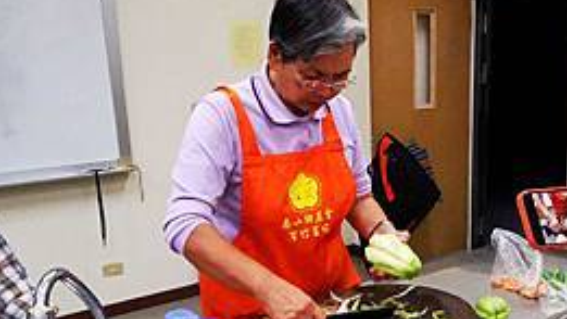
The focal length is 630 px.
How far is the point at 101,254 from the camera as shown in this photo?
4.29 m

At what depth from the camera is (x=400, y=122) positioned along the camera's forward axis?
4.62 meters

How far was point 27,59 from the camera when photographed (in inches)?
155

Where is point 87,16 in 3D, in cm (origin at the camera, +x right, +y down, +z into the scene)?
(-111, -83, 407)

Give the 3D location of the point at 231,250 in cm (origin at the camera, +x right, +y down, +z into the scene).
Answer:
(-12, 22, 154)

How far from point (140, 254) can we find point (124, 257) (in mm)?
101

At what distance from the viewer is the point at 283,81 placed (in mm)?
1735

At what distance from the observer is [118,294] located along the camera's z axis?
14.4 feet

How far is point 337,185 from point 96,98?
8.66 feet

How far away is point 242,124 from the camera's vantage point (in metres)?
1.73

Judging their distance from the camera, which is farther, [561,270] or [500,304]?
[561,270]

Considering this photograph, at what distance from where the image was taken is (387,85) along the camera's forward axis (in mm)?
4553

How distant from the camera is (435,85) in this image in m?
4.79

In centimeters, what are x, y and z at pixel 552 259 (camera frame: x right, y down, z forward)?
(128, 47, 279)

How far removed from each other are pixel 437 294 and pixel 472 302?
0.17 m

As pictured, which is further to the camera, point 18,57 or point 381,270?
point 18,57

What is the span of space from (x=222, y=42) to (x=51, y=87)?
1.17 metres

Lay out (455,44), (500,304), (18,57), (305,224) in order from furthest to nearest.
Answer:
(455,44) → (18,57) → (305,224) → (500,304)

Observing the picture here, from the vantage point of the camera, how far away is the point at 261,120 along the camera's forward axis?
69.5 inches

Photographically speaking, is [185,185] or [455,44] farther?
[455,44]

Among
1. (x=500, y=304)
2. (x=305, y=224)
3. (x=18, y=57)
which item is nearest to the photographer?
(x=500, y=304)

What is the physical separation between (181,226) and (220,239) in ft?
0.37

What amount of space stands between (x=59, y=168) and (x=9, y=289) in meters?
2.64
